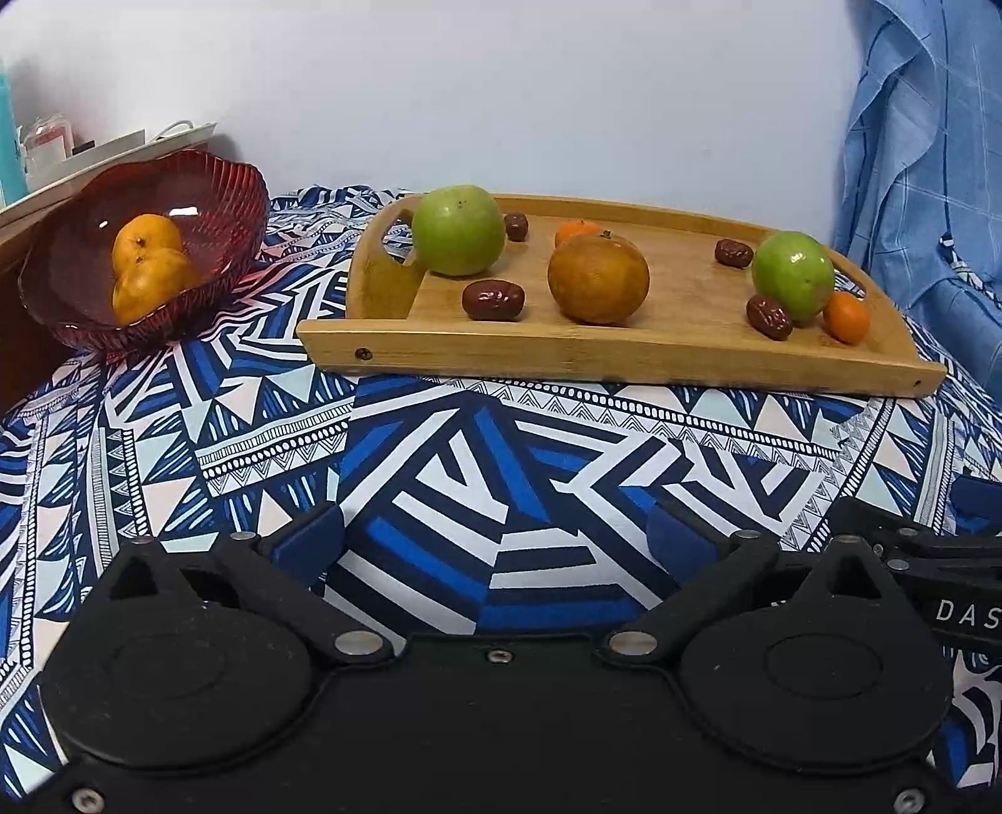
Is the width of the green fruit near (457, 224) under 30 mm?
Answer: No
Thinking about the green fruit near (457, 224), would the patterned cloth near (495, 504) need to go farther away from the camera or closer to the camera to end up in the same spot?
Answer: Farther
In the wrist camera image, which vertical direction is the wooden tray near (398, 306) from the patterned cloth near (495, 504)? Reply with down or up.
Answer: Up
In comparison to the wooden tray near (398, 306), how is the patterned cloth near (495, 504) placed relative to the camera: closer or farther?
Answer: Closer
